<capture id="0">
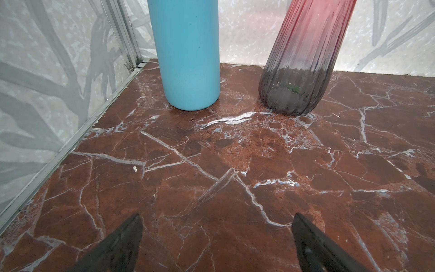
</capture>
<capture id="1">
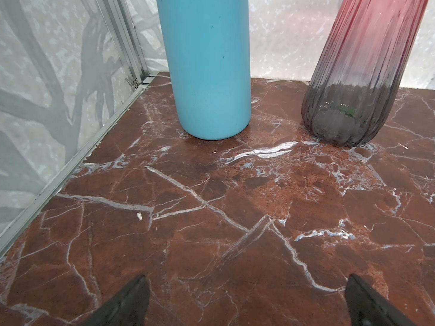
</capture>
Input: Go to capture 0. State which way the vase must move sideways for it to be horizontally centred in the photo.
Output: Left.
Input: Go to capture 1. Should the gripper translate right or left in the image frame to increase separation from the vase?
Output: Left.
